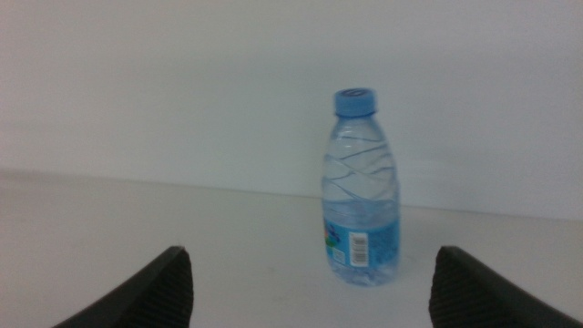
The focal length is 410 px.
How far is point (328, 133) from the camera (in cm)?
47.3
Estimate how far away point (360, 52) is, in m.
0.423
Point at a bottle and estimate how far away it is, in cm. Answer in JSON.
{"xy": [359, 179], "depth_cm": 31.9}
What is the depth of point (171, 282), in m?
0.102
